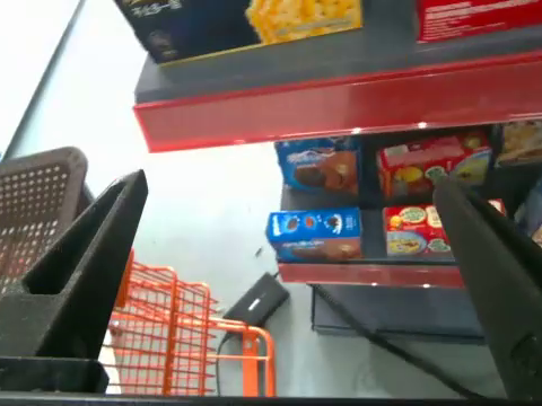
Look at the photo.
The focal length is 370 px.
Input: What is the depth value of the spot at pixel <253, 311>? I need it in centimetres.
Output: 102.5 centimeters.
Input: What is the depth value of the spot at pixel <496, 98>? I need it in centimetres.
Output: 21.8 centimeters.
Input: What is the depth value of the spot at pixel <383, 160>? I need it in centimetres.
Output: 53.4 centimeters.
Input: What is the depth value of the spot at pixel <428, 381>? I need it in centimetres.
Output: 85.0 centimeters.
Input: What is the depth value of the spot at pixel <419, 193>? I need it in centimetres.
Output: 57.1 centimeters.
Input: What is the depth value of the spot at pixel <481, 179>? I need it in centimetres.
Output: 54.1 centimeters.
